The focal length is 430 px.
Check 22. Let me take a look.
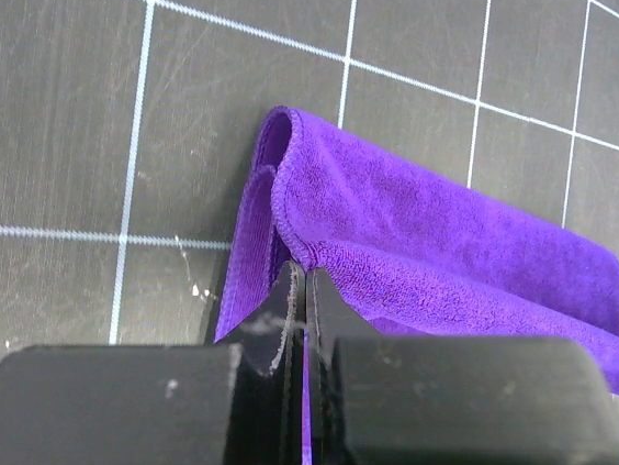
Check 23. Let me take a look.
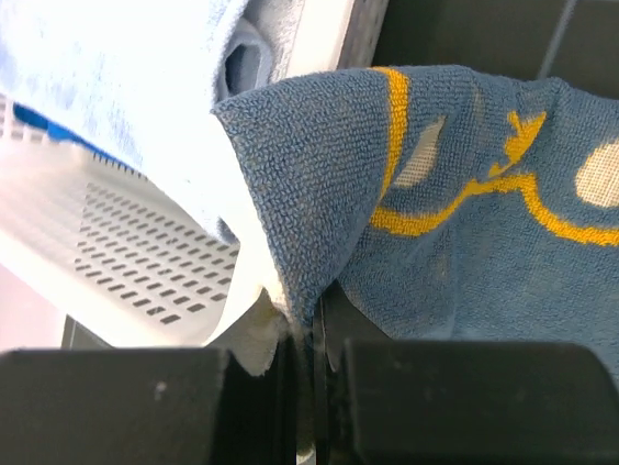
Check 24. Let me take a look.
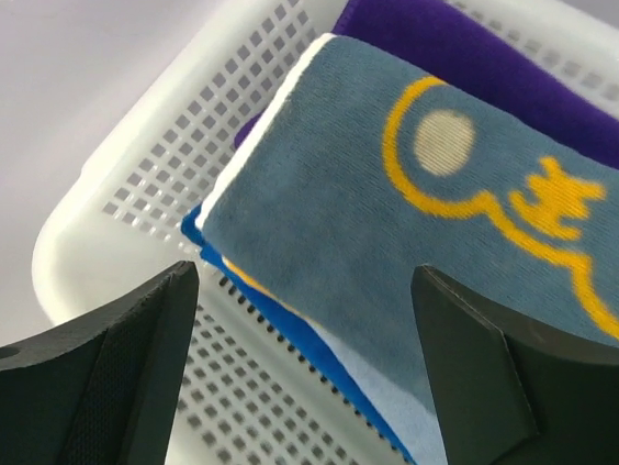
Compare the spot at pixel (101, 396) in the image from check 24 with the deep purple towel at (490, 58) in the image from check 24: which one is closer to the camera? The spot at pixel (101, 396) in the image from check 24
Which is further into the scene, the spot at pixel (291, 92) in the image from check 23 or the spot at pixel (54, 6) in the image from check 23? The spot at pixel (54, 6) in the image from check 23
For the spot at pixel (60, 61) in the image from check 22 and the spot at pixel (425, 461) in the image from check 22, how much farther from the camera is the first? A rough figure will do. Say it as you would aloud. One hundred forty-nine millimetres
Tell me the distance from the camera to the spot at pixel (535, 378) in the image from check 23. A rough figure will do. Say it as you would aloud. Thirty-two millimetres
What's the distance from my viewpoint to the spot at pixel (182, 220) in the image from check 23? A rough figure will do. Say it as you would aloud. Two hundred ninety-five millimetres
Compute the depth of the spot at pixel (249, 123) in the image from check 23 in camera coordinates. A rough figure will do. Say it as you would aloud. Ninety-eight millimetres
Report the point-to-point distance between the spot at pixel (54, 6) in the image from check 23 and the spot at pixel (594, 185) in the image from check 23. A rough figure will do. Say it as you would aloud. Two hundred eighty-five millimetres
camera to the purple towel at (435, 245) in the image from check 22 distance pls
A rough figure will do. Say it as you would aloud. Two hundred forty-four millimetres
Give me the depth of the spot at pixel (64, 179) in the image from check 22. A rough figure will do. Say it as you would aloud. One hundred eighty-two millimetres
